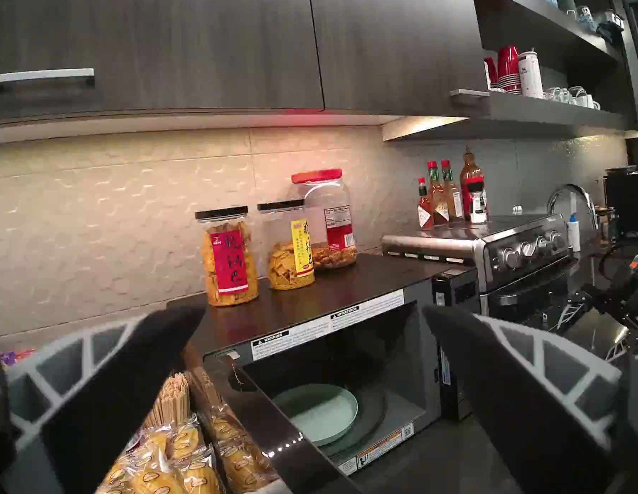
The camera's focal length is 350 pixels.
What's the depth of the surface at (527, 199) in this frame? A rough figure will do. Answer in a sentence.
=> Seen from the camera, the surface at (527, 199) lies at a depth of 1509 mm.
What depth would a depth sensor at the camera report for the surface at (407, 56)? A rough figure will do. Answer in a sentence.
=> The camera is separated from the surface at (407, 56) by 593 mm.
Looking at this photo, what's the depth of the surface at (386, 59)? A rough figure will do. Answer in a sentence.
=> The surface at (386, 59) has a depth from the camera of 567 mm.
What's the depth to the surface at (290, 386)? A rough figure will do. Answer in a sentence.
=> The distance between the camera and the surface at (290, 386) comes out to 786 mm.
